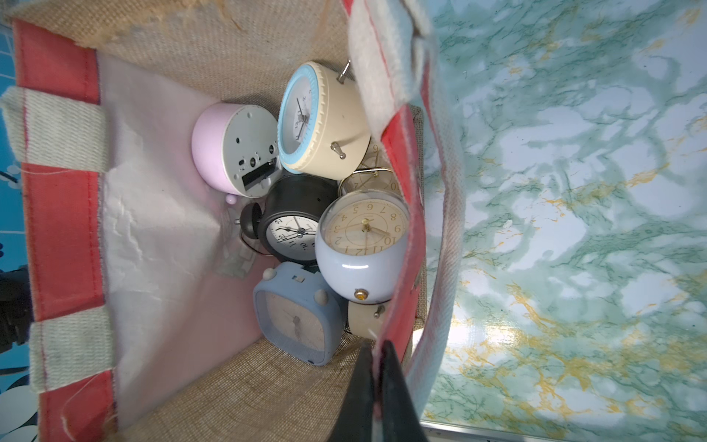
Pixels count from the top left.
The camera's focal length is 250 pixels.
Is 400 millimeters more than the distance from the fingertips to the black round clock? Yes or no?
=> Yes.
